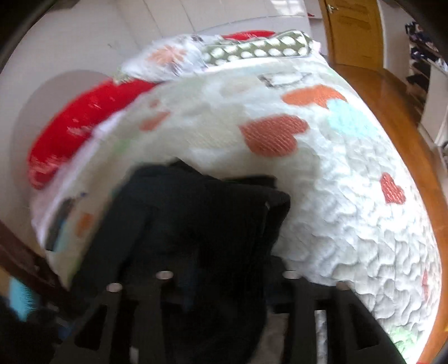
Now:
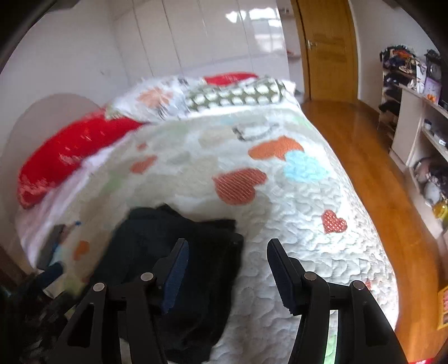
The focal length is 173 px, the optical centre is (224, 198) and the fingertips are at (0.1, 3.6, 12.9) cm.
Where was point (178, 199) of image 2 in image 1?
[195, 152]
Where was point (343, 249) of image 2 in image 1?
[405, 228]
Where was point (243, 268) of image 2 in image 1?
[287, 247]
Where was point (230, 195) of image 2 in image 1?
[263, 145]
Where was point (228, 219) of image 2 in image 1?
[264, 175]
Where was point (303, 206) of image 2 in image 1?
[358, 165]
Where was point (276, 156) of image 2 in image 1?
[316, 103]
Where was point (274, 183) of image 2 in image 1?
[318, 133]
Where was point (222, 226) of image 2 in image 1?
[256, 184]
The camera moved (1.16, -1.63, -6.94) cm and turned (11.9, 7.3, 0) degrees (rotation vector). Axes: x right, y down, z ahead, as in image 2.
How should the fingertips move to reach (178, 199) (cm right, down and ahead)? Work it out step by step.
In image 1: (195, 152)
Lens distortion: too large to triangulate
Depth ≈ 31.1 cm
Right of the camera ≈ -8.5 cm
Down from the camera ≈ 0.1 cm
Offset = (right, down, depth) - fingertips = (-8.5, 0.1, 31.1) - (0.1, 3.6, 12.9) = (-8.6, -3.5, 18.2) cm
Between the fingers? no
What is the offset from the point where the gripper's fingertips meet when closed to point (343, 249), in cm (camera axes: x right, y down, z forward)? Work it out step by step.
In image 1: (405, 228)
Lens distortion: too large to triangulate
Depth ≈ 18.3 cm
Right of the camera ≈ 15.7 cm
Down from the camera ≈ 6.8 cm
Offset = (right, down, depth) - fingertips = (15.7, 6.8, 18.3) - (0.1, 3.6, 12.9) = (15.6, 3.2, 5.4) cm
Between the fingers? no
